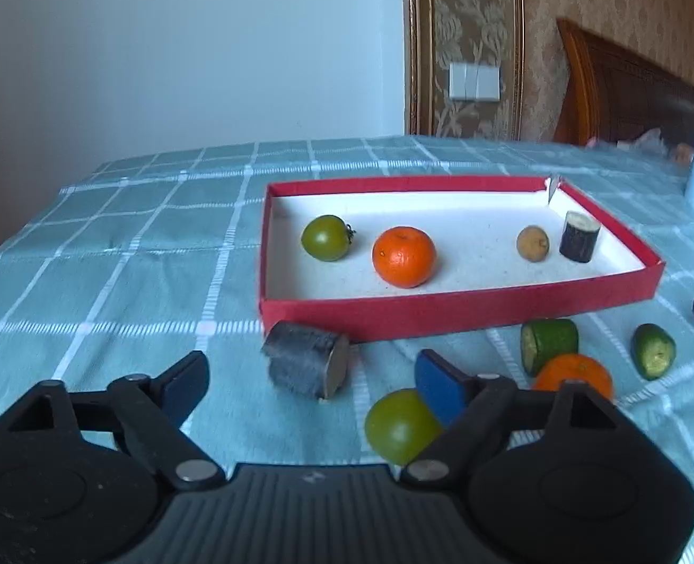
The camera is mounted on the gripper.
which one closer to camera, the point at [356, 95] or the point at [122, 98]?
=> point at [122, 98]
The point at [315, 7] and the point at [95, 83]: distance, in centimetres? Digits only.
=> 51.1
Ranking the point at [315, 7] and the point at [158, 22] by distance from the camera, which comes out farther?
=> point at [315, 7]
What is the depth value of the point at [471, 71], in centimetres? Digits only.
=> 86.4
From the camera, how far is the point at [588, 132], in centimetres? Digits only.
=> 101.5
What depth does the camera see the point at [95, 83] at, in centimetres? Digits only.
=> 62.6
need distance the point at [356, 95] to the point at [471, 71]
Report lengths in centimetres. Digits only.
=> 30.9
